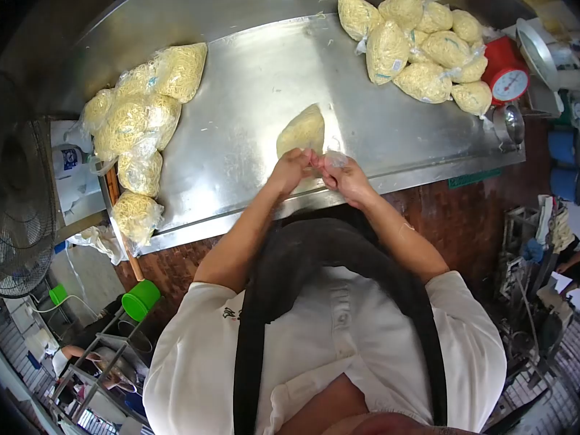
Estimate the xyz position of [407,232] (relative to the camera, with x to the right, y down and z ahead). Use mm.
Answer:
(224, 27, 385)

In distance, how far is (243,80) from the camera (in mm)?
552

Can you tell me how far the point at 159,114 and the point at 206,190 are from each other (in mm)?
281

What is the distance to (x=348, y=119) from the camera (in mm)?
574

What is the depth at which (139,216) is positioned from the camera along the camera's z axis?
1.872 feet

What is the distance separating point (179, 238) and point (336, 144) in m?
0.55

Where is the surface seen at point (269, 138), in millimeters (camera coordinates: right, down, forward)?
(-58, -220, 596)

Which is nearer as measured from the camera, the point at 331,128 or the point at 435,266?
the point at 435,266

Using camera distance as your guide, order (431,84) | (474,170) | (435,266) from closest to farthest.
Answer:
(435,266), (431,84), (474,170)

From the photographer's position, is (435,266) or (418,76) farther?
(418,76)

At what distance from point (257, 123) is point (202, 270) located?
0.42 m

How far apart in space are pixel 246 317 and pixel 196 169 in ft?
1.80

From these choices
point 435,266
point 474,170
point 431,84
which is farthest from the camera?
point 474,170

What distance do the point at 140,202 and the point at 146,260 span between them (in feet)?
3.88

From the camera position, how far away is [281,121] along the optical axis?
0.58m

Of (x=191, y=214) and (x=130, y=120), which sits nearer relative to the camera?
(x=130, y=120)

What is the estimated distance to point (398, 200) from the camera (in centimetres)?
146.3

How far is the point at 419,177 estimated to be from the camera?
59.3 centimetres

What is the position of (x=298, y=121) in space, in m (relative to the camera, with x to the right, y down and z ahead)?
(0.018, -0.227, 0.498)

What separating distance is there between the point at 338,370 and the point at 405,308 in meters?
0.10

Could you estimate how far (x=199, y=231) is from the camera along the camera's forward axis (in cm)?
66.5

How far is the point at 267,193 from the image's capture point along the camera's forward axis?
16.38 inches

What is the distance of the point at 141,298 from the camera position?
4.514 ft
